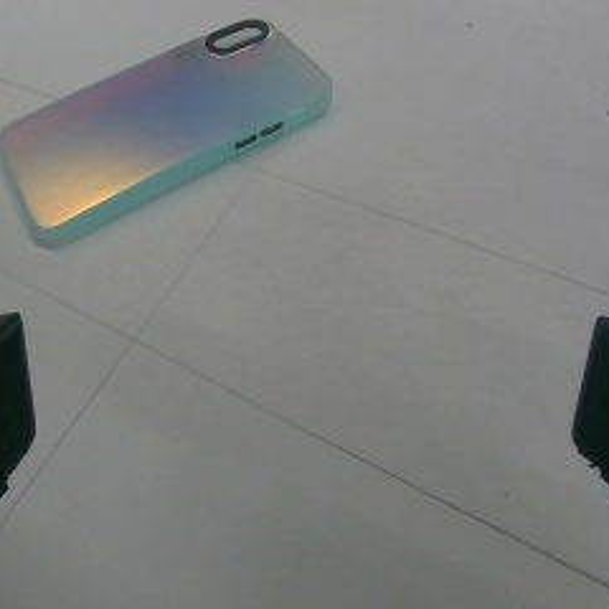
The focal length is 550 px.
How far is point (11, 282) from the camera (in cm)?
22.8
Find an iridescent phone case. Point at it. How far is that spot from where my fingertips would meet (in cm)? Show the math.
Where the fingertips would meet: pixel (294, 336), depth ≈ 11.2 cm
Iridescent phone case: pixel (211, 97), depth ≈ 25.5 cm
Ahead = object depth - fingertip depth = 25.5 - 11.2 = 14.3 cm
Right of the fingertips ≈ -2.7 cm
Down from the fingertips ≈ -10.2 cm
Total distance = sqrt(ahead^2 + right^2 + down^2) = sqrt(14.3^2 + (-2.7)^2 + (-10.2)^2) = 17.8 cm
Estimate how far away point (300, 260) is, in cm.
21.7
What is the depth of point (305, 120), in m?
0.252
